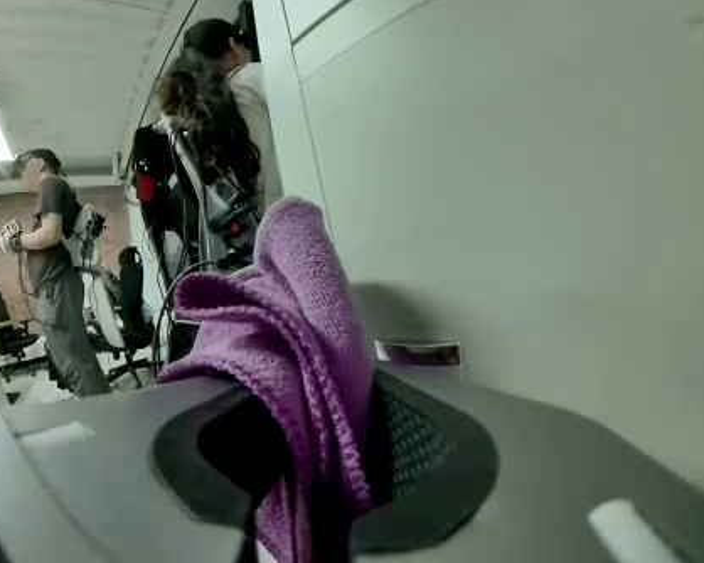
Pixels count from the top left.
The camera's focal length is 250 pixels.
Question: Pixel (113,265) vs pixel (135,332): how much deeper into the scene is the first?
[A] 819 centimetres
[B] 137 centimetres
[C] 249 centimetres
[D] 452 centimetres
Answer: B

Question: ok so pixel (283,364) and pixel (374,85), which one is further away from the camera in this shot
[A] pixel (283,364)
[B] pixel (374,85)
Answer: B

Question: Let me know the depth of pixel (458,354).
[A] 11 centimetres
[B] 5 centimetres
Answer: A

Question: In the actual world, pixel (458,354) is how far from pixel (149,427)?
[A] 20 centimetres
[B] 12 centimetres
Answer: B

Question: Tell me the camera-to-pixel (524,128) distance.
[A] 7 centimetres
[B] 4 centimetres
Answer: A

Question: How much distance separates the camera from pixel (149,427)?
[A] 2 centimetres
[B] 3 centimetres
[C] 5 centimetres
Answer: C

